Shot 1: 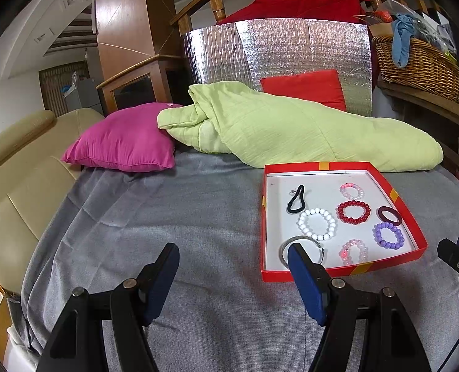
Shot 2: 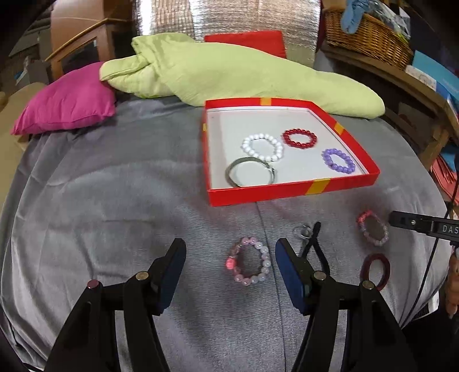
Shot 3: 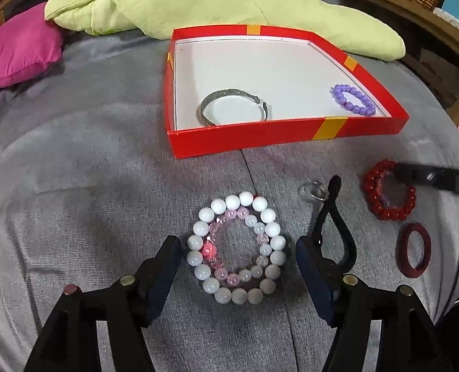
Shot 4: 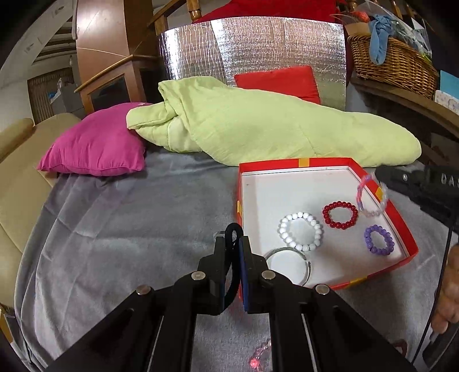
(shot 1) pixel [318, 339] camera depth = 13.8 cm
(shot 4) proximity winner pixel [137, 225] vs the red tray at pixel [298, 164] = pixel [137, 225]
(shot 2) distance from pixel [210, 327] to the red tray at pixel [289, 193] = 17.0 cm
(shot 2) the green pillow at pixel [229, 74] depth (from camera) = 34.0 cm
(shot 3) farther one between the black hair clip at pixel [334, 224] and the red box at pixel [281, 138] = the red box
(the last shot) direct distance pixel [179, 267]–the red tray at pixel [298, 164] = 29.8 cm
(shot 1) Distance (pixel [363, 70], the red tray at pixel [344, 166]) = 76.5 cm
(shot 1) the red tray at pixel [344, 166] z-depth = 38.0 cm
